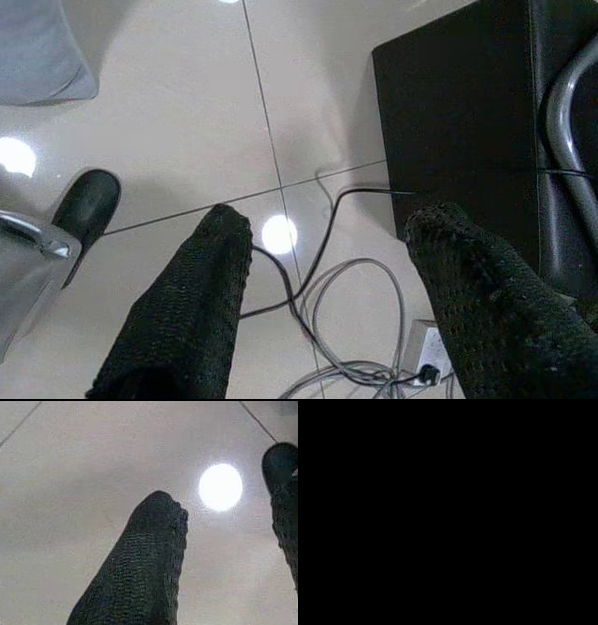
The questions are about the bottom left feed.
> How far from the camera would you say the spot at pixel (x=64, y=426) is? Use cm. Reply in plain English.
The camera sees the spot at pixel (x=64, y=426) at a depth of 65.3 cm.
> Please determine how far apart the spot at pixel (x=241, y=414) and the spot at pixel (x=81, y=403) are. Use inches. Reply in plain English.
The distance of the spot at pixel (x=241, y=414) from the spot at pixel (x=81, y=403) is about 9.9 in.
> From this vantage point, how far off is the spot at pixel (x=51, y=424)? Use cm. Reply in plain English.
The spot at pixel (x=51, y=424) is at a depth of 65.7 cm.
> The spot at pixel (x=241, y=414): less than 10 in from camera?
No.
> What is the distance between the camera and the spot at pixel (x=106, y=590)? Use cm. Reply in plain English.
Measured from the camera, the spot at pixel (x=106, y=590) is 6.7 cm away.
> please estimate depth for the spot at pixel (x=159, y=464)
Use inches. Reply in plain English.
The depth of the spot at pixel (x=159, y=464) is 24.8 in.
